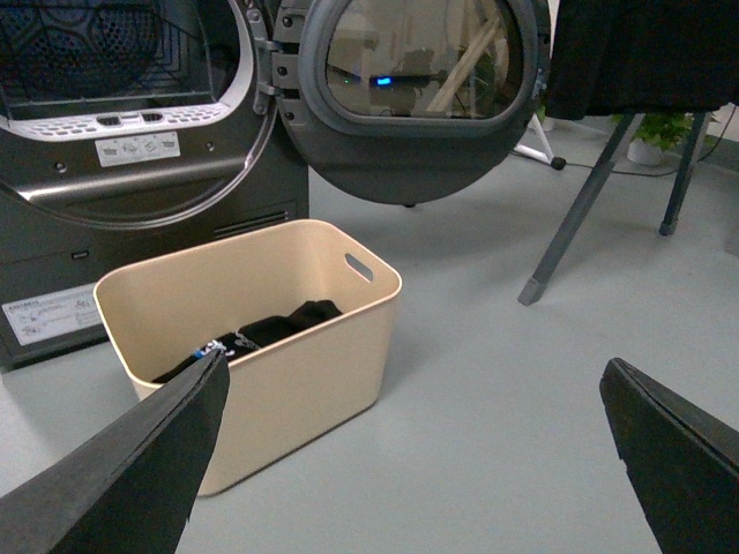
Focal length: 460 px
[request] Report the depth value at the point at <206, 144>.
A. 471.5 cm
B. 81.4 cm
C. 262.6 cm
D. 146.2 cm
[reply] B. 81.4 cm
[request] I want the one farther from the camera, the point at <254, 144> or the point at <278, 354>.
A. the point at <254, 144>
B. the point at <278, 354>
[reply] A. the point at <254, 144>
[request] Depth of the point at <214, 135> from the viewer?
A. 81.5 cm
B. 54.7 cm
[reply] A. 81.5 cm
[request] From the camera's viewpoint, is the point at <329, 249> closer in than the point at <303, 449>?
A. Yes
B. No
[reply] B. No
